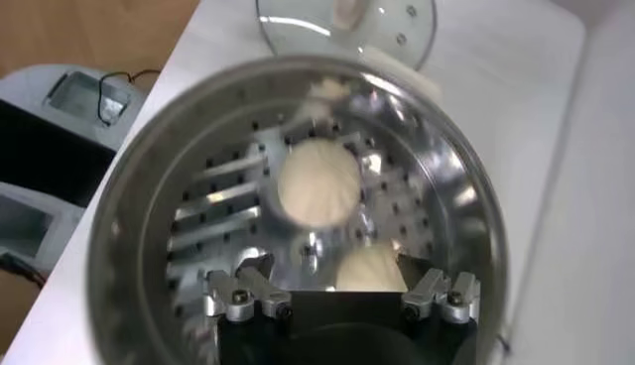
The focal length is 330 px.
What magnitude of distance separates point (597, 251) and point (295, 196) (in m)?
0.396

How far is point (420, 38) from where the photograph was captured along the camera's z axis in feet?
1.663

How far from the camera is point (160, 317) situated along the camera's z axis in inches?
10.39

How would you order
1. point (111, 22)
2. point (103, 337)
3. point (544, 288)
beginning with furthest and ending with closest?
point (111, 22) > point (544, 288) > point (103, 337)

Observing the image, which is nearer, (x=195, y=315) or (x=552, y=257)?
(x=195, y=315)

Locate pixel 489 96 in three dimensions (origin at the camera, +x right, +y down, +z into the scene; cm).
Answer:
(27.2, -14.1, 52.2)

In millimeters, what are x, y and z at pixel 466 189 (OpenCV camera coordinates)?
(115, 5, 256)

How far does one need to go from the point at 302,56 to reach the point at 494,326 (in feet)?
0.812

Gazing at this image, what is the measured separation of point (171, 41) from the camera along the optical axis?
121.0 centimetres

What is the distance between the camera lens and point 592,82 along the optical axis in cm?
52.5

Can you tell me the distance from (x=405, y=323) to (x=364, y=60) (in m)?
0.220

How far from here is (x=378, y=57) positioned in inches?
11.19

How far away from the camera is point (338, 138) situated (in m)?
0.316

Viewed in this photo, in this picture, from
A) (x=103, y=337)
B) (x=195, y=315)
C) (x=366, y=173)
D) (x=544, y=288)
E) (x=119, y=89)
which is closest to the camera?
(x=103, y=337)

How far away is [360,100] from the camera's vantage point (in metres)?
0.295

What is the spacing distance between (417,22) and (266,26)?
0.774 ft

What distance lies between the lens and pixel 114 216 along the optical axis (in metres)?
0.222

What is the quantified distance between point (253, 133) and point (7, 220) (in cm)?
92.9

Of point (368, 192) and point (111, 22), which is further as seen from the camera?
point (111, 22)

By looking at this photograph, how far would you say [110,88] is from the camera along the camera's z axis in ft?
3.111

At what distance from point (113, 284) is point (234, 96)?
165 mm

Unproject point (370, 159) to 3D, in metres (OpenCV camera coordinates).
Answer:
(0.048, -0.024, 0.315)

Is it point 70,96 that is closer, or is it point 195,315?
point 195,315
